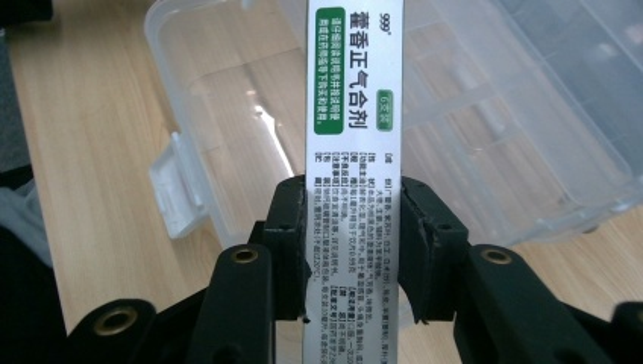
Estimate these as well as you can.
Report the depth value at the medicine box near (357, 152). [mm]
Somewhere near 95 millimetres.
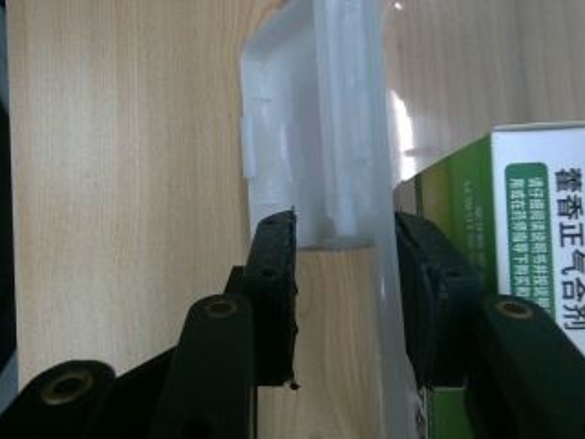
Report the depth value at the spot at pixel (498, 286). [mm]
Somewhere near 77 millimetres.
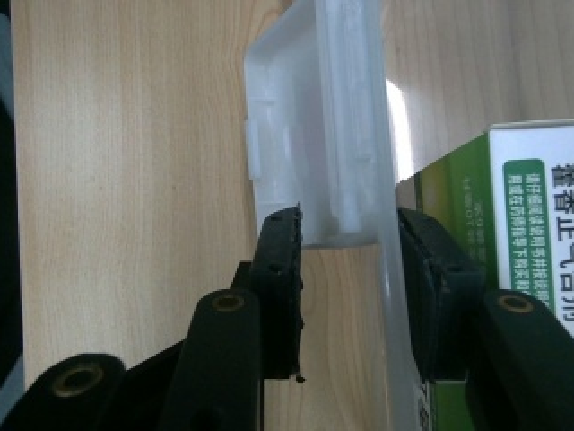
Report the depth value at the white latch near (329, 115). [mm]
Somewhere near 81 millimetres.
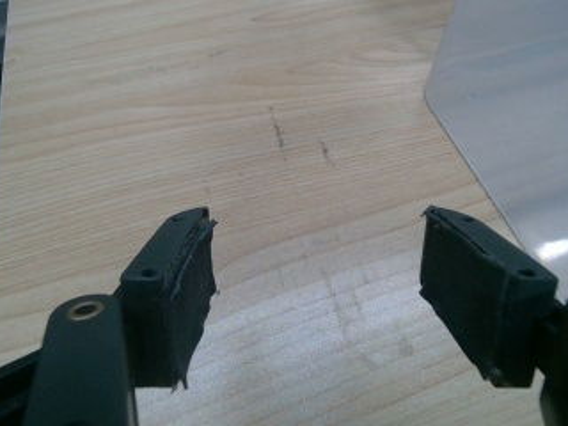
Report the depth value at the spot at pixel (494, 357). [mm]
Somewhere near 76 millimetres.
